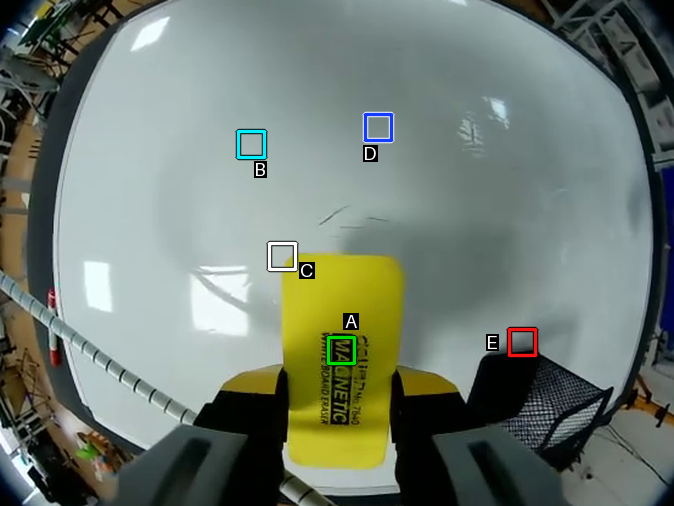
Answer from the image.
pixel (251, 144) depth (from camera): 16.5cm.
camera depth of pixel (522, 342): 17.1cm.
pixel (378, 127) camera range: 16.5cm.
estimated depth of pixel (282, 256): 16.8cm.
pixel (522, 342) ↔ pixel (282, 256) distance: 21.2cm.
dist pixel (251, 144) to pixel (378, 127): 9.2cm.
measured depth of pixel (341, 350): 8.9cm.
